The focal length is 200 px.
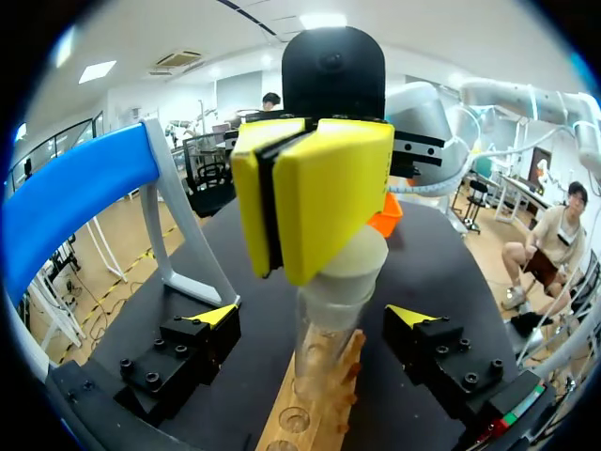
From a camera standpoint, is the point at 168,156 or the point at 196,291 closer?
the point at 168,156

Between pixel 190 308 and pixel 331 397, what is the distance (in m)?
0.239

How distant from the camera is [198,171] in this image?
53.12 inches

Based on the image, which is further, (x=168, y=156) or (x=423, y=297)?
(x=423, y=297)

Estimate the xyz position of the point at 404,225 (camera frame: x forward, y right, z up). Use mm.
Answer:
(491, 252, 26)

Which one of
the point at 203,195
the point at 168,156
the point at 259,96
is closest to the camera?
the point at 168,156

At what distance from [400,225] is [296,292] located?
0.337 m

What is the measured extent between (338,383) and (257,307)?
16.0 centimetres

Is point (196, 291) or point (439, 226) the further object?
point (439, 226)

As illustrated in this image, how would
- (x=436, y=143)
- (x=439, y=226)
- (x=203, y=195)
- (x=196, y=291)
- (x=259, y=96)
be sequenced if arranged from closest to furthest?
(x=436, y=143), (x=196, y=291), (x=439, y=226), (x=203, y=195), (x=259, y=96)

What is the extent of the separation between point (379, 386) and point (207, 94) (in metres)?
6.881

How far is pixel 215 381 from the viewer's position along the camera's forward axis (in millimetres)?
172

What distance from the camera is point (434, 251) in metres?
0.397

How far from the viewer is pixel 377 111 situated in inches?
3.91

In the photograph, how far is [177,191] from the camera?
178 millimetres

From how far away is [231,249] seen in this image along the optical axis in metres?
0.386

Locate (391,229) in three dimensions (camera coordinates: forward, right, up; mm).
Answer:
(416, 180, 11)

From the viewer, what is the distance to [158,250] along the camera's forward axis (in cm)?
24.7

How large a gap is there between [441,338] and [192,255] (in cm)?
42.8

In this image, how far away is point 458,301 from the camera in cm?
27.3

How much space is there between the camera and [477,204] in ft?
5.920

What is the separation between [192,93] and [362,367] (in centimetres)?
641.5

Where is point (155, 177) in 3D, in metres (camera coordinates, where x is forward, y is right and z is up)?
(0.155, -0.161, 0.060)
